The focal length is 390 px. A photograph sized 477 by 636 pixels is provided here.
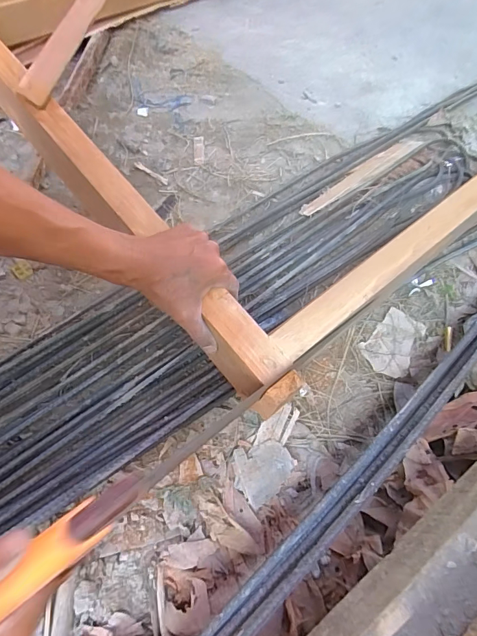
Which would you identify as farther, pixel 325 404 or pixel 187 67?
pixel 187 67

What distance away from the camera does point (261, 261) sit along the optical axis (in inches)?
25.12

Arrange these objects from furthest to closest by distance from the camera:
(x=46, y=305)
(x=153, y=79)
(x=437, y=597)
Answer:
(x=153, y=79) > (x=46, y=305) > (x=437, y=597)

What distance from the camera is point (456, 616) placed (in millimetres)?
280

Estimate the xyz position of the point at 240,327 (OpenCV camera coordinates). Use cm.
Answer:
(0.2, 1.1, 44.0)

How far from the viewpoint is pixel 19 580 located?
25.6cm

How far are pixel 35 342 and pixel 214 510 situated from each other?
13.56 inches

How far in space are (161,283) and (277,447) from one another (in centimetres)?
27.2

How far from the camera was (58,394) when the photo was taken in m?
0.528

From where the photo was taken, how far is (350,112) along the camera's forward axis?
0.834 meters

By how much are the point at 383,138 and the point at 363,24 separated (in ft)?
1.308

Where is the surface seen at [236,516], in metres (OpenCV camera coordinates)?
(-0.003, 0.248, 0.492)

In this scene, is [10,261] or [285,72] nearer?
[10,261]

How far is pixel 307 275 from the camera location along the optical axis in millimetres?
647

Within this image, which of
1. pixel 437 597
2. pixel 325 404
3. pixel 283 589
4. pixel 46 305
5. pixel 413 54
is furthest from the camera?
pixel 413 54

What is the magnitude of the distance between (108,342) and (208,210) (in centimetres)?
31.1

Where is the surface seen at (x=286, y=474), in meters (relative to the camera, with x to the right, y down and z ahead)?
(0.063, 0.204, 0.514)

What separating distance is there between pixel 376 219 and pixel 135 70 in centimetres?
62.5

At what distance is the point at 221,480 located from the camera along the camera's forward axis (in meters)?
0.514

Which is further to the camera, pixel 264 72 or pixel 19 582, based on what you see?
pixel 264 72

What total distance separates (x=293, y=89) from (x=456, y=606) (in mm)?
906

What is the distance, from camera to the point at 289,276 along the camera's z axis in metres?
0.619

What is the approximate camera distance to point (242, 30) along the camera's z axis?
0.940 metres
